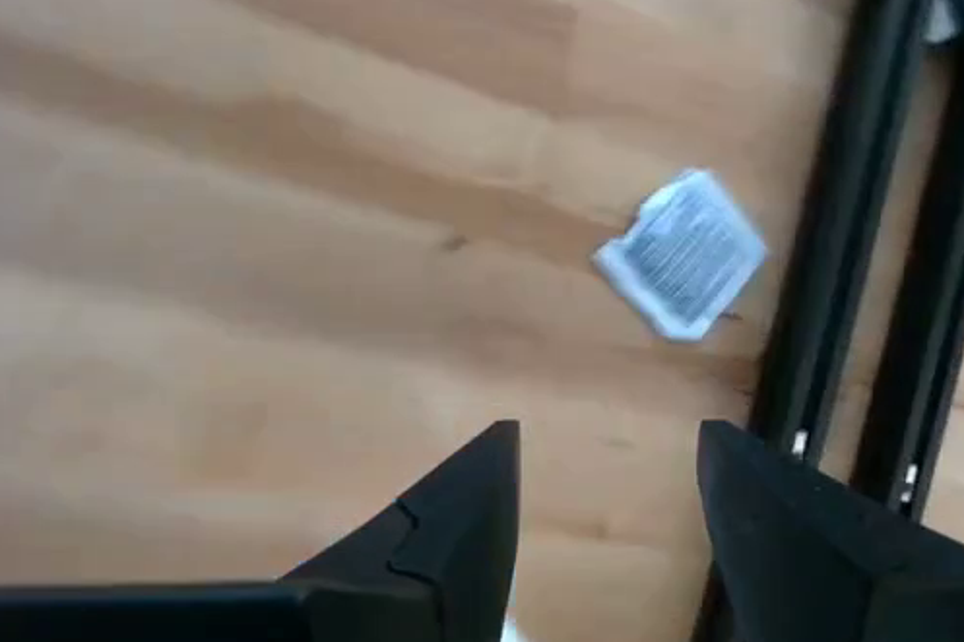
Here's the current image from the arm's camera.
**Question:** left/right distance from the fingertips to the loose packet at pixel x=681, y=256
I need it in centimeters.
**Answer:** right 3.3 centimeters

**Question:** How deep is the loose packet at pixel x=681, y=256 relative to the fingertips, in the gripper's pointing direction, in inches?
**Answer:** 4.9 inches

